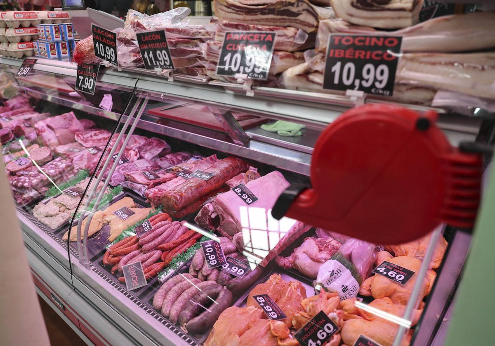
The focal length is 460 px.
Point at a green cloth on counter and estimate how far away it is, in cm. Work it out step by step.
Location: (284, 128)
Edges: (261, 126), (305, 126)
Apparent size = 305 - 261 = 44 px
Real size ≈ 13.3 cm
Distance = focal length * real size / apparent size = 460 * 13.3 / 44 = 139.0 cm
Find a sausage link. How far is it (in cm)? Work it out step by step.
Location: (210, 314)
Edges: (189, 332), (232, 293)
Apparent size = sqrt((232 - 189)^2 + (332 - 293)^2) = 58 px
Real size ≈ 15.1 cm
Distance = focal length * real size / apparent size = 460 * 15.1 / 58 = 119.8 cm
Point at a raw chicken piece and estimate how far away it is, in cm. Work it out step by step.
Location: (379, 306)
Edges: (338, 308), (421, 311)
Apparent size = sqrt((421 - 338)^2 + (311 - 308)^2) = 83 px
Real size ≈ 20.2 cm
Distance = focal length * real size / apparent size = 460 * 20.2 / 83 = 112.0 cm
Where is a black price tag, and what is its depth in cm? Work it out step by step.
Location: (361, 63)
Edges: (325, 64), (397, 60)
Apparent size = sqrt((397 - 325)^2 + (64 - 60)^2) = 72 px
Real size ≈ 13.3 cm
Distance = focal length * real size / apparent size = 460 * 13.3 / 72 = 85.0 cm
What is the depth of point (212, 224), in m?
1.477
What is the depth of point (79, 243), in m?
1.449
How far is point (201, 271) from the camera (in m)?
1.341
